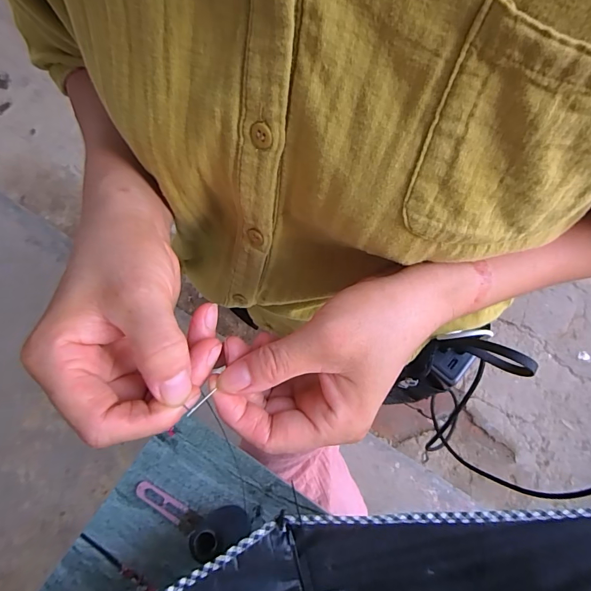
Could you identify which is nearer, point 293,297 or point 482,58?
point 482,58

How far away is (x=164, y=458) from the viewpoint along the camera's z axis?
1.708 ft

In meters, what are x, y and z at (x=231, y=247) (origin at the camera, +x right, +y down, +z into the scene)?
(-0.043, -0.033, 0.271)

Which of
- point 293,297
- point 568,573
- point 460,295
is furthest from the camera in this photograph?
point 568,573

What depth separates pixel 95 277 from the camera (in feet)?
0.582

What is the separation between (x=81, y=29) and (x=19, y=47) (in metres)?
2.077

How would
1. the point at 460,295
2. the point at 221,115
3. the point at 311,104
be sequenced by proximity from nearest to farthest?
the point at 311,104
the point at 221,115
the point at 460,295

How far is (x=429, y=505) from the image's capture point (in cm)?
92.1

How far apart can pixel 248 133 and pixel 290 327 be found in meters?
0.264

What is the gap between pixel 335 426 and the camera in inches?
7.21

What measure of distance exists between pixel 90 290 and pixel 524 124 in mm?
183

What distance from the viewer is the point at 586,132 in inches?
5.36

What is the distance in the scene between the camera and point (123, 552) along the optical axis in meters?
0.490

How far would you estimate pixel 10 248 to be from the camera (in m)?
1.278

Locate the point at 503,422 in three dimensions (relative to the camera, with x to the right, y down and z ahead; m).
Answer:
(0.576, 0.350, 1.078)

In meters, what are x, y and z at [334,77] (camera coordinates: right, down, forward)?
(0.015, -0.083, 0.151)

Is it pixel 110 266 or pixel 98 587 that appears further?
pixel 98 587

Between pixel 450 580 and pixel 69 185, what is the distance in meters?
1.633

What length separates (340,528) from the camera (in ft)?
1.128

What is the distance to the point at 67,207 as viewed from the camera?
1.456m

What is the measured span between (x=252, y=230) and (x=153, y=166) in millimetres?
64

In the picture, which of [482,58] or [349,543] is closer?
[482,58]

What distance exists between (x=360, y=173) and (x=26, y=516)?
126.0 cm
